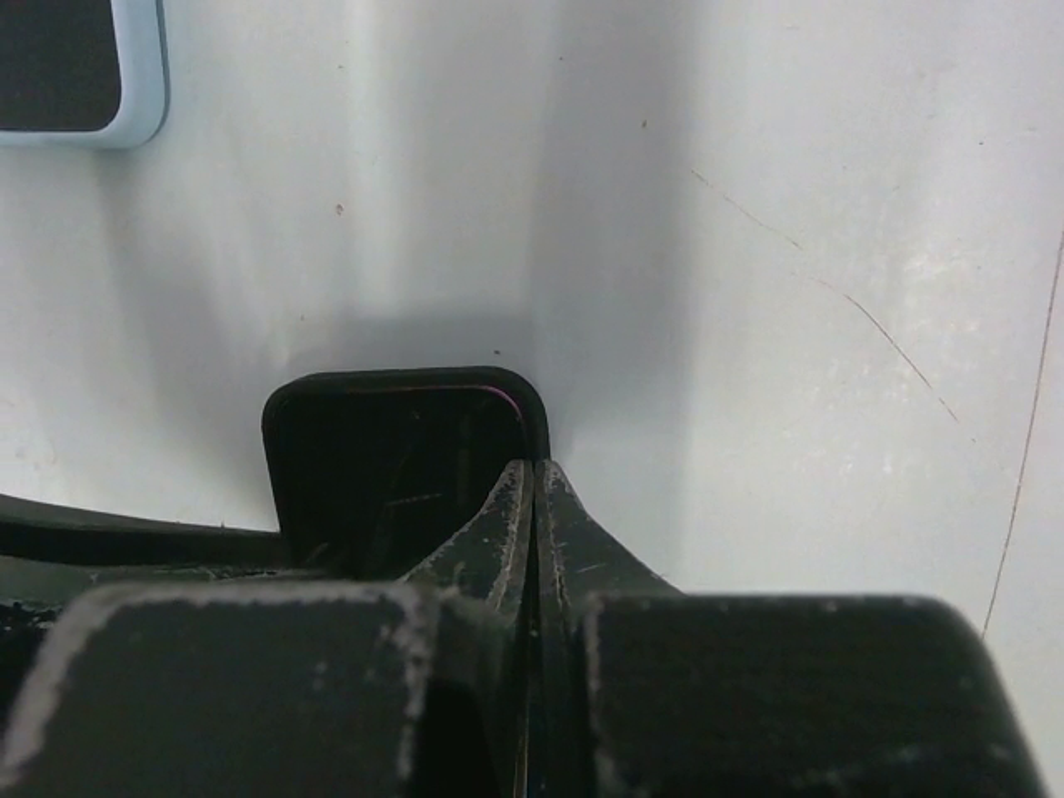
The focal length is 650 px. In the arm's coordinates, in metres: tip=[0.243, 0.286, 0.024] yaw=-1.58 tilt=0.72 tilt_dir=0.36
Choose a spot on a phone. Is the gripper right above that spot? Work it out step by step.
Phone: pixel (83, 73)
Going straight down, the gripper lands at: (550, 460)
Offset right in the picture ≈ -0.114 m
Offset up in the picture ≈ 0.094 m
Picture right, in the arm's axes = (cos(yaw), sin(yaw)) = (cos(-1.58), sin(-1.58)) = (-0.009, -1.000)
Picture up, in the arm's axes = (-sin(yaw), cos(yaw)) = (1.000, -0.009)
Move = offset right * picture right + offset up * picture up = -0.114 * (-0.009, -1.000) + 0.094 * (1.000, -0.009) = (0.095, 0.113) m
New position = tip + move = (0.243, 0.286) + (0.095, 0.113) = (0.338, 0.399) m
Length of the move = sqrt(0.095^2 + 0.113^2) = 0.148 m
Lined up (within 0.02 m)? 0.148 >= 0.02, so no
